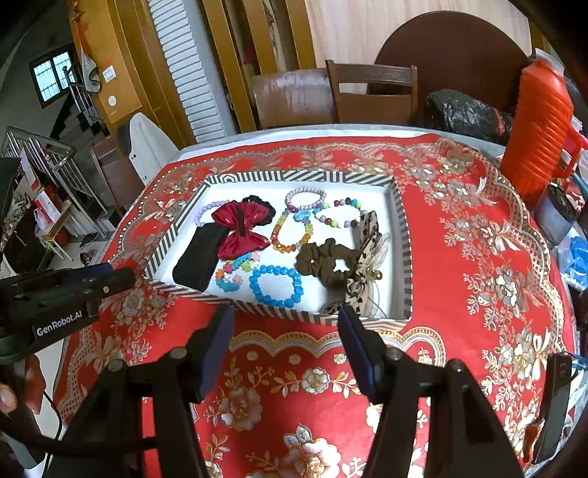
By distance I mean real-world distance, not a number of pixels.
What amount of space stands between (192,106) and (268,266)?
1118mm

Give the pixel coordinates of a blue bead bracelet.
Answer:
[276, 285]

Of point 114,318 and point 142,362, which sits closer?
point 142,362

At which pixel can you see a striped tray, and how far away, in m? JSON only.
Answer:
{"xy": [401, 235], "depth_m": 0.255}

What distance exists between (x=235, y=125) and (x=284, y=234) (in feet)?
3.837

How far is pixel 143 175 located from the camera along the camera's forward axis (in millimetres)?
873

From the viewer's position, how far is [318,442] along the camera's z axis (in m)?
0.152

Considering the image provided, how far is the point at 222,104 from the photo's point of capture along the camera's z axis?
100.9 centimetres

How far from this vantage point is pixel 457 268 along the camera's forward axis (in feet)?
0.762

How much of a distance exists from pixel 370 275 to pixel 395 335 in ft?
0.236

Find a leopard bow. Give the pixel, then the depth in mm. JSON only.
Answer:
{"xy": [368, 235], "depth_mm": 251}

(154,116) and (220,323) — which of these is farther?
(154,116)

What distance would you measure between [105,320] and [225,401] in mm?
253

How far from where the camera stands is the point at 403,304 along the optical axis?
0.201m

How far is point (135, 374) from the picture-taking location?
2.50 inches

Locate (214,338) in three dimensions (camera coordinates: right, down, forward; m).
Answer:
(-0.030, 0.038, 0.090)

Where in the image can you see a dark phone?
(555,401)

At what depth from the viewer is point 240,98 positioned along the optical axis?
0.903m

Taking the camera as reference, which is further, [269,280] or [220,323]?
[269,280]

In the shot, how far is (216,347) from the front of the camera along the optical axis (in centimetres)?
8.9

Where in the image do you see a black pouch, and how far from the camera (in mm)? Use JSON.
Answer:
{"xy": [197, 257], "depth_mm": 282}

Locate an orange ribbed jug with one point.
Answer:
(537, 129)

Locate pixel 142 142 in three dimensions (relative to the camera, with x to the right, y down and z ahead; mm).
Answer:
(-631, -483, 768)
